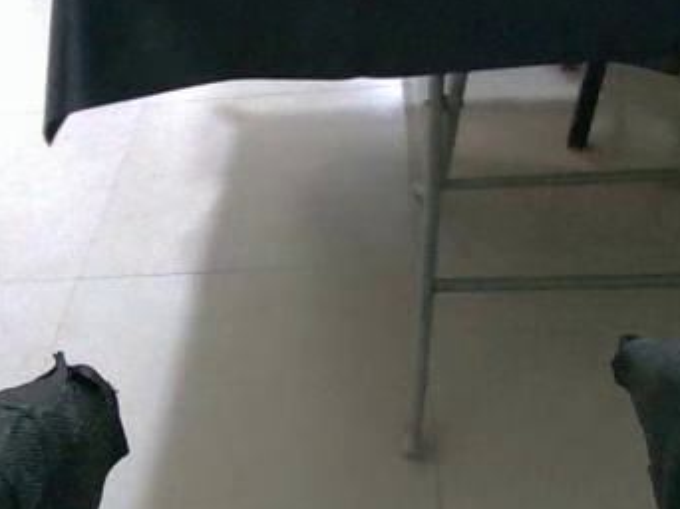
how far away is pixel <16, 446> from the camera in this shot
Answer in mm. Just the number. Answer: 75
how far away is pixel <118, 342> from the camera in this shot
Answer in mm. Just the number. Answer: 1185
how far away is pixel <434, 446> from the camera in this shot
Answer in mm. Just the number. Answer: 998
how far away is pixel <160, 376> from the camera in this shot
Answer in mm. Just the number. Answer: 1127
